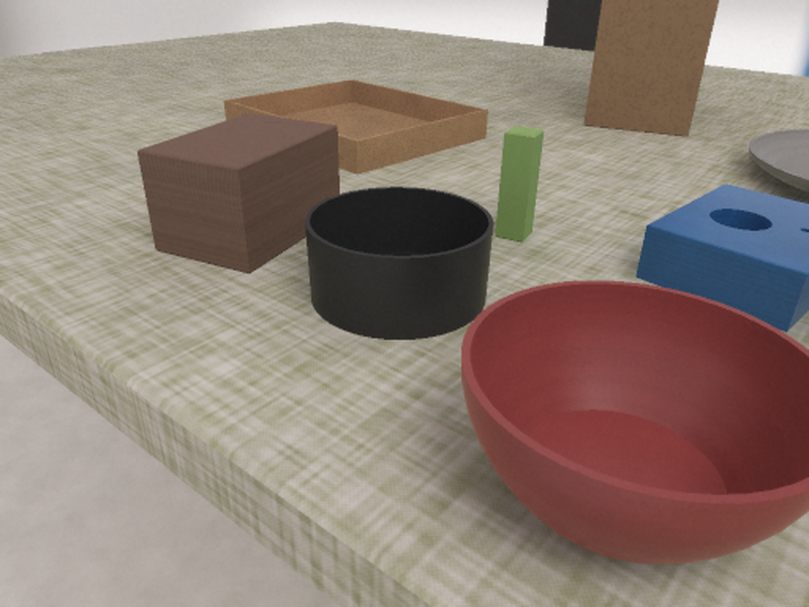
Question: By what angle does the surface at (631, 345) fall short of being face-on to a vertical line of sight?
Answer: 66°

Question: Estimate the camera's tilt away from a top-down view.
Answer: 61°

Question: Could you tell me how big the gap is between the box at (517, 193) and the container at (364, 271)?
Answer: 0.038 metres

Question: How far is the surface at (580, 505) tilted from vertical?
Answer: 13°

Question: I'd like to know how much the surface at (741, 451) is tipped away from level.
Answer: 55°

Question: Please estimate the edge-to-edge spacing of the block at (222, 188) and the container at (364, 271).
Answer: 0.027 metres

